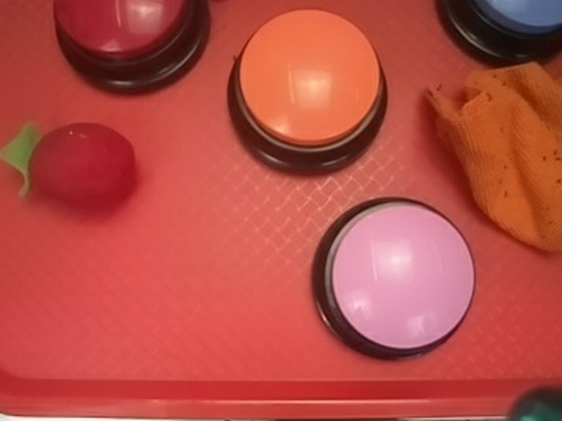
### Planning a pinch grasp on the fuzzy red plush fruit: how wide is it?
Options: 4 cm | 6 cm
4 cm

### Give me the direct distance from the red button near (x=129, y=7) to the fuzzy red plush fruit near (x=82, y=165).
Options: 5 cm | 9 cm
9 cm

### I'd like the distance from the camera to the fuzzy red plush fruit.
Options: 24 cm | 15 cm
24 cm

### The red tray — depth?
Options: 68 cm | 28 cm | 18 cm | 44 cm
28 cm

